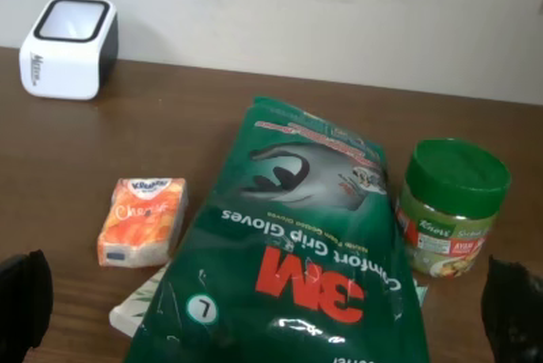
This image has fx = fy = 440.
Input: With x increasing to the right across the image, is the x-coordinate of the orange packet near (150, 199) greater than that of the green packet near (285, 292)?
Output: No
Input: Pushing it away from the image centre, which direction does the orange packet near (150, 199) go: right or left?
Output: Left
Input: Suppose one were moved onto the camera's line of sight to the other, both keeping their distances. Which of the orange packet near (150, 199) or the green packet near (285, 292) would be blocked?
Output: The orange packet
